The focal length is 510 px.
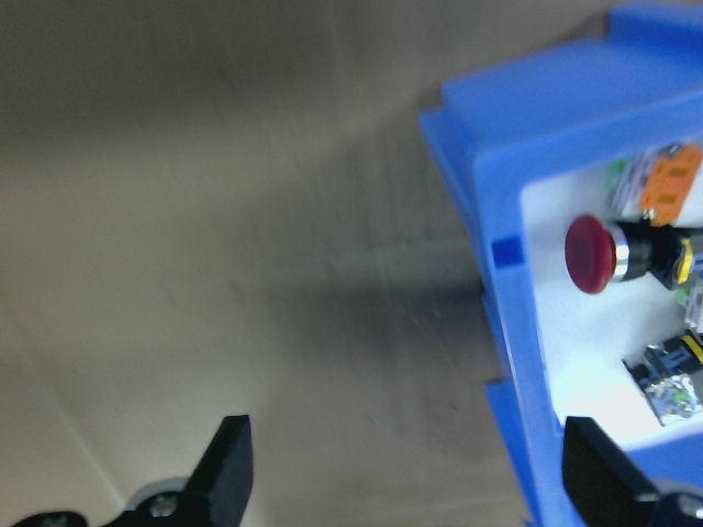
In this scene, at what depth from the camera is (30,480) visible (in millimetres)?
380

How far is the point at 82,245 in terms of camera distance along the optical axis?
0.983 feet

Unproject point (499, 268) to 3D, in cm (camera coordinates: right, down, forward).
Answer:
(4.7, 0.1, 16.7)

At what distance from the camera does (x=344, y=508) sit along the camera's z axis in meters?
0.411

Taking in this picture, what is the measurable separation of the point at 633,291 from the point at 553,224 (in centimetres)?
7.2

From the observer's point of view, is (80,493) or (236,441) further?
(80,493)

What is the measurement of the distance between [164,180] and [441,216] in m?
0.160

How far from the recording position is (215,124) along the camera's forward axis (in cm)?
27.1

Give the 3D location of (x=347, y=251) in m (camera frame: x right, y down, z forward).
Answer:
(-0.005, -0.007, 0.310)

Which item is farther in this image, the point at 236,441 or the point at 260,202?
the point at 260,202

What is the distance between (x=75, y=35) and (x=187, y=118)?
6.3 centimetres

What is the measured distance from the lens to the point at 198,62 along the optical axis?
256 millimetres

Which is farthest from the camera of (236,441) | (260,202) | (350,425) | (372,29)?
(350,425)

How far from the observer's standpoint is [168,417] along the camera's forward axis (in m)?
0.361

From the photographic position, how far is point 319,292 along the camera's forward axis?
12.67 inches

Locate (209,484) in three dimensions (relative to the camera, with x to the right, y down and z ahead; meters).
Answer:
(-0.031, 0.047, 0.109)

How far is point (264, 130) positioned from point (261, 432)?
8.61 inches

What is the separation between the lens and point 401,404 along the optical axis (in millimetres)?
366

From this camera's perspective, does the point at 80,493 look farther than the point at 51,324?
Yes

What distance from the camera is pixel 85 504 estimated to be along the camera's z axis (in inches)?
15.54

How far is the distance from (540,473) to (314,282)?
16.4 centimetres

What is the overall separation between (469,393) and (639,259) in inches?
6.39

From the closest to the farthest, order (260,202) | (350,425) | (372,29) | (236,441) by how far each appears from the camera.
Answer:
(236,441), (372,29), (260,202), (350,425)
